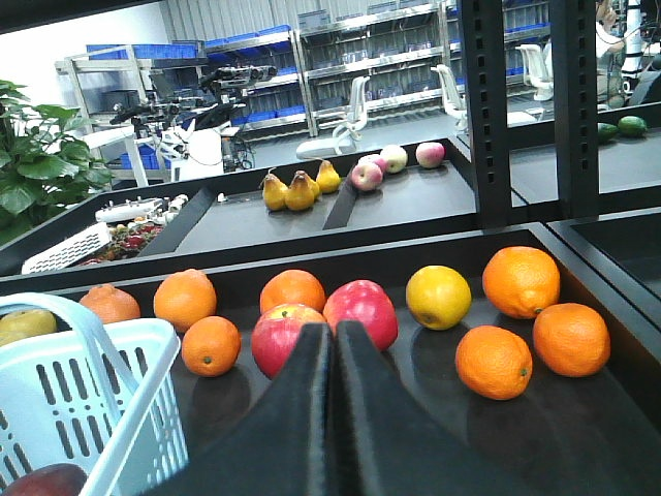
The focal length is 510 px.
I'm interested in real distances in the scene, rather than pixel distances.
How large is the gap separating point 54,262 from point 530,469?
3.748 feet

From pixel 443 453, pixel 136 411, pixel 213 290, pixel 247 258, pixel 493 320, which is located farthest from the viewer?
pixel 247 258

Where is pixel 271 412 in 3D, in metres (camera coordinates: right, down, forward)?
(-0.009, 0.028, 0.079)

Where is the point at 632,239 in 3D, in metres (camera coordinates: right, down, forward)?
(0.445, 0.009, 0.764)

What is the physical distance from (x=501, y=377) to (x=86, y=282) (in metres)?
0.797

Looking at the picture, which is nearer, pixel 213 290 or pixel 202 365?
pixel 202 365

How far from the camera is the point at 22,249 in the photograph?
1315mm

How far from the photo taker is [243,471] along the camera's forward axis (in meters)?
0.062

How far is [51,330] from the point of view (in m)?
0.829

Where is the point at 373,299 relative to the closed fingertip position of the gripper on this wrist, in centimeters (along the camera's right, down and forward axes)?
(5.1, 5.1, 50.1)

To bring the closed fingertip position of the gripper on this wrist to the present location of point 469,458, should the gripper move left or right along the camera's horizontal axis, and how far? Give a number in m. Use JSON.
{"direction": "right", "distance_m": 0.018}

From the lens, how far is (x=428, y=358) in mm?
627

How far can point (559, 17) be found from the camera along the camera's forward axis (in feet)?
2.344

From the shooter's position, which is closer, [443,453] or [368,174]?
[443,453]

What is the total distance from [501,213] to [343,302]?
0.337 metres

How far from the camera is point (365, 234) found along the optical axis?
91.2cm

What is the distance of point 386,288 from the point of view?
83.0 centimetres

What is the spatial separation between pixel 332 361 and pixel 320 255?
28.66 inches

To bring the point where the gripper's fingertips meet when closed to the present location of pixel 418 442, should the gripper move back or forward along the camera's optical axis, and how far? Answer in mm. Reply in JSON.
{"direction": "back", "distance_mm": 50}

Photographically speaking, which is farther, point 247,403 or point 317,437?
point 247,403

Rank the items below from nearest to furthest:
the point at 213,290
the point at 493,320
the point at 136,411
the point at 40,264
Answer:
the point at 136,411
the point at 493,320
the point at 213,290
the point at 40,264

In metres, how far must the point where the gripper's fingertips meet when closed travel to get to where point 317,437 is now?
0.048

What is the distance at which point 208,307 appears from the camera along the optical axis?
784mm

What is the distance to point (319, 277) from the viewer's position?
2.723ft

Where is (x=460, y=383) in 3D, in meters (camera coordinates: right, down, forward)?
(0.142, 0.167, 0.569)

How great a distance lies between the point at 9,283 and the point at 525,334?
0.943m

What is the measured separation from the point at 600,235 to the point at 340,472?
2.537 feet
